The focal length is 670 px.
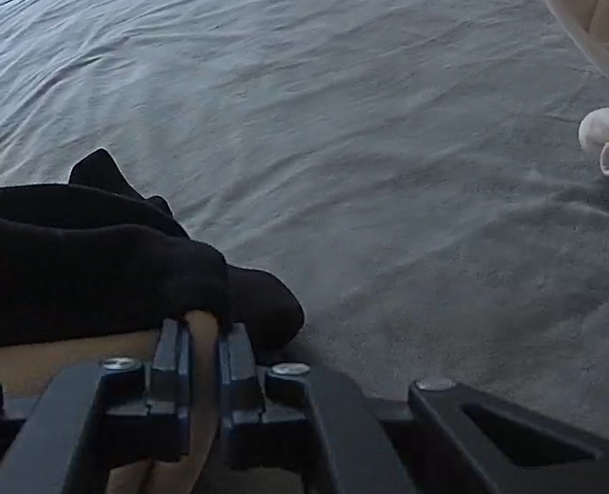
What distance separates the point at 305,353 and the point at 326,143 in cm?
14.6

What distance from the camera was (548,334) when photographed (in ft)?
0.722

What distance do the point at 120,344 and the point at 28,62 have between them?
0.548m

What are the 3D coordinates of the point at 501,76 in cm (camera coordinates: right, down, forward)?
(11.5, -9.4, 36.3)

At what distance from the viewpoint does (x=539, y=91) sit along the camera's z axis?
342mm

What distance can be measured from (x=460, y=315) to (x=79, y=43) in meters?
0.507

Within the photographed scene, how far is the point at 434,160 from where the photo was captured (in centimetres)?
31.6

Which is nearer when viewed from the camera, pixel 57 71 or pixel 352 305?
pixel 352 305

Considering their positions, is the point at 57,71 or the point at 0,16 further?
the point at 0,16

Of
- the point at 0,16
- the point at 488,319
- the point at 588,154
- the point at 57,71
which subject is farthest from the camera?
the point at 0,16

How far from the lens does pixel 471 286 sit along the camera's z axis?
24.5 centimetres

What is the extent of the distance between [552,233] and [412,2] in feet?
0.936

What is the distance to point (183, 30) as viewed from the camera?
0.550m

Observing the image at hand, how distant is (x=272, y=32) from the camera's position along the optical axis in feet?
1.613

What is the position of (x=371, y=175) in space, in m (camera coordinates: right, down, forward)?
(0.032, -0.033, 0.317)

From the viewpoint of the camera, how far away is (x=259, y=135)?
372 mm

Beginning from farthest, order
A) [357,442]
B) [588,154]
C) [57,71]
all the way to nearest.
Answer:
[57,71] > [588,154] > [357,442]

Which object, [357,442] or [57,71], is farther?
[57,71]

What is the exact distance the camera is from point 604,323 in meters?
0.218

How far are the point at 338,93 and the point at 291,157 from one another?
0.068 m

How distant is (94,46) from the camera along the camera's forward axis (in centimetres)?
57.7

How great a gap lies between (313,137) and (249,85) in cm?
9.4

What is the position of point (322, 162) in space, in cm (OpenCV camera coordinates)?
(0.9, -4.2, 33.6)
